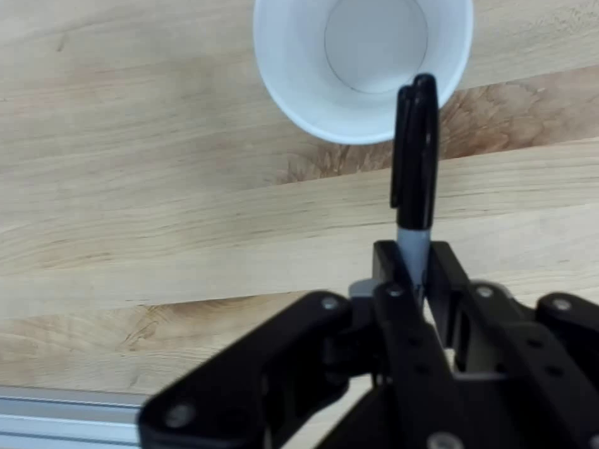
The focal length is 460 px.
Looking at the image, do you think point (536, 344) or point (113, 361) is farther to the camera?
point (113, 361)

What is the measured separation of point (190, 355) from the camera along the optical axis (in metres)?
0.400

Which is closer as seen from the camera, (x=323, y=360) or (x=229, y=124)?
(x=323, y=360)

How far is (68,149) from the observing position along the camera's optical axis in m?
0.355

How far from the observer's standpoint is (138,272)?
1.249 ft

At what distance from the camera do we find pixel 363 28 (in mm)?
274

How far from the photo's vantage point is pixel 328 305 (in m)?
0.118

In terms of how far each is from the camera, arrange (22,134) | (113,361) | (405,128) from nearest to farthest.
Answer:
(405,128), (22,134), (113,361)

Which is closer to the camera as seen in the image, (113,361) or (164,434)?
(164,434)

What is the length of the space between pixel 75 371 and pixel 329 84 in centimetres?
34.9

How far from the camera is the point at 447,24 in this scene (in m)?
0.187

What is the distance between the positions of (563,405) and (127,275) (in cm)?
35.8

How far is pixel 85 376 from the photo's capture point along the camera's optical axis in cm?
43.5

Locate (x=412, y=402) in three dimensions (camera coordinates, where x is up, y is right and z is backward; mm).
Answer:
(-30, 19, -77)

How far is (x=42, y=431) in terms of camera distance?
1.387ft

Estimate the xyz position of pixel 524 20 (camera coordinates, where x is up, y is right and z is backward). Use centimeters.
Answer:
(11.8, 13.0, -26.0)

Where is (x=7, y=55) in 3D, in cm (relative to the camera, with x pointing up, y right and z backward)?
(11.8, -20.4, -34.0)

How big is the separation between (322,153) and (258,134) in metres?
0.046

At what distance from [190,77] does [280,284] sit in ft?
0.527

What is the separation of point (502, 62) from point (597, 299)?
0.174 m

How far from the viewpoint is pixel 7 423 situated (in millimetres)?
430

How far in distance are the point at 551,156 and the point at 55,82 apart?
13.33 inches

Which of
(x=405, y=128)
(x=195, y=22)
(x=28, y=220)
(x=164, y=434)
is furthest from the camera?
(x=28, y=220)
